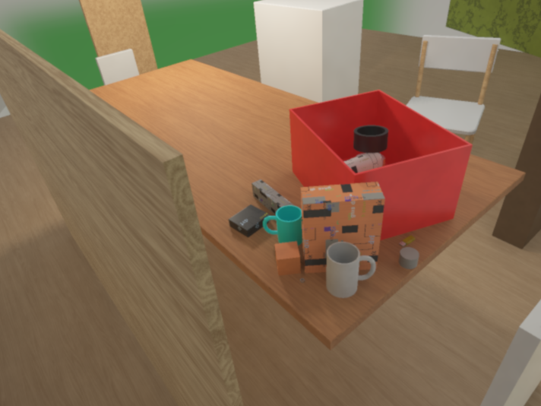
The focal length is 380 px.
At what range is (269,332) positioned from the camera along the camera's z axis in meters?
1.759

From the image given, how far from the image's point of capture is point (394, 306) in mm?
1823

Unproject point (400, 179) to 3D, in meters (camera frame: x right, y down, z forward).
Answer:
(0.297, -0.055, 0.884)

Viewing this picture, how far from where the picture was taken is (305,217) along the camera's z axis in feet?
2.660

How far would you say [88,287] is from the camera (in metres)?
2.065

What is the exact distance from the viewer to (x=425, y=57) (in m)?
2.440

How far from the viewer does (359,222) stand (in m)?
0.820

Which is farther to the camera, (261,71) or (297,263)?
(261,71)

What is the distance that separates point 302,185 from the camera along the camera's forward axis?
3.948 feet

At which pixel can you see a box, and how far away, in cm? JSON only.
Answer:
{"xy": [268, 196], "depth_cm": 108.8}

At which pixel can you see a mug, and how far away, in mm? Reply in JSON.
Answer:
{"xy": [346, 273], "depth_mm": 801}

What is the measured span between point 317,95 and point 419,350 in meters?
1.574

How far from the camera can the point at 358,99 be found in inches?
47.07

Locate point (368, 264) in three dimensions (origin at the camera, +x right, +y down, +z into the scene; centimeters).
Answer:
(22.7, 14.3, 89.7)

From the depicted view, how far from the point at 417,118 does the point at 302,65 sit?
1.553m

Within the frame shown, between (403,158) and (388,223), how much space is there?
30.1 cm

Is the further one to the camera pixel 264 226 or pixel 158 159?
pixel 264 226

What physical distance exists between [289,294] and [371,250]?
0.210 meters

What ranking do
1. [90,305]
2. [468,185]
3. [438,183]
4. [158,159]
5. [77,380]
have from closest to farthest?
[158,159], [438,183], [468,185], [77,380], [90,305]
